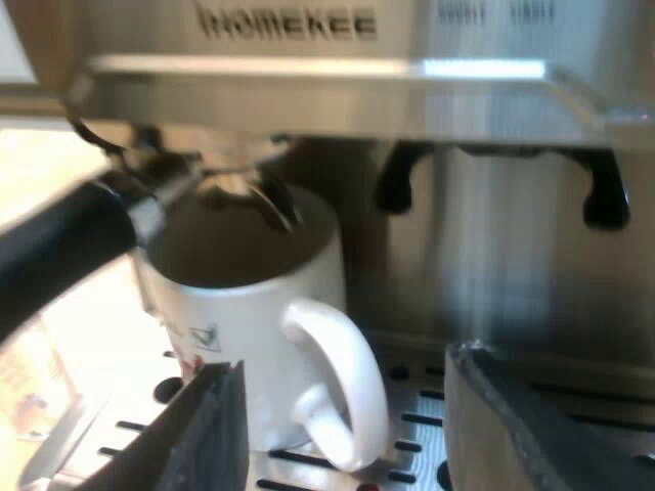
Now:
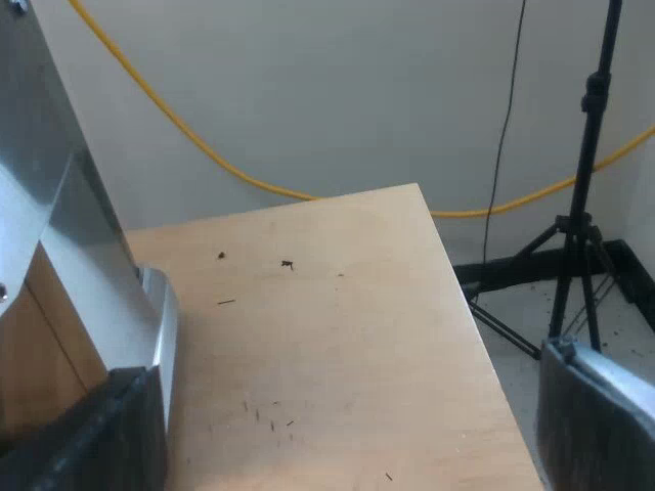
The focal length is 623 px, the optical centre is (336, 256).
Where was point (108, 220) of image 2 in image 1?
out of view
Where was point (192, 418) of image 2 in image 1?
out of view
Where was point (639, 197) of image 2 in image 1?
out of view
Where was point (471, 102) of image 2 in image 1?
out of view
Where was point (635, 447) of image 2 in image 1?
on the gripper
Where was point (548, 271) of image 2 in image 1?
out of view
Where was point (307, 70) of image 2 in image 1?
out of view
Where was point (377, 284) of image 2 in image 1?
out of view
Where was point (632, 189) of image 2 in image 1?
out of view
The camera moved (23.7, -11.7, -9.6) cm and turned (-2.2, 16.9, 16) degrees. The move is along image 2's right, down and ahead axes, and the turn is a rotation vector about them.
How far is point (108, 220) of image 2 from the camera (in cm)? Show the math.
In image 1: out of view, so can't triangulate
Estimated depth: about 44.0 cm
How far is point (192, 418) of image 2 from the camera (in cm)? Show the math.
In image 1: out of view, so can't triangulate
Estimated depth: about 50.7 cm
